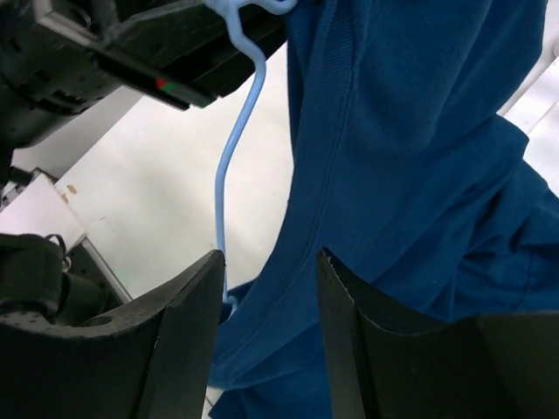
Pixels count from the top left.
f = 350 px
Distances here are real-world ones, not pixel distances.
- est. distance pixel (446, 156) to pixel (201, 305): 0.22 meters
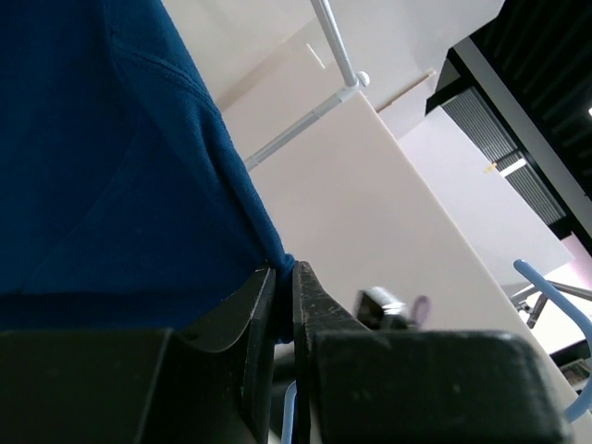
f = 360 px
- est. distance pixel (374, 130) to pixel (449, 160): 1.35 meters
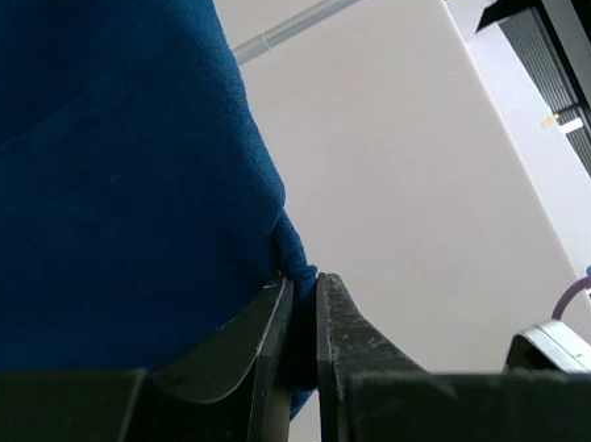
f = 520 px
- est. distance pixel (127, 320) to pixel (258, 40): 0.59 meters
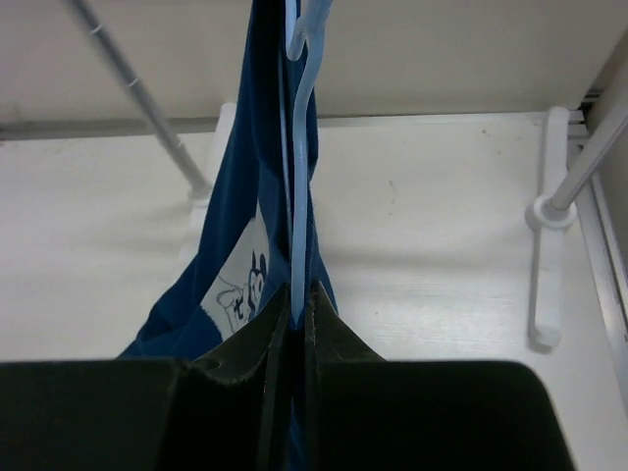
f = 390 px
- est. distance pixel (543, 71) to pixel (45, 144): 0.90 meters
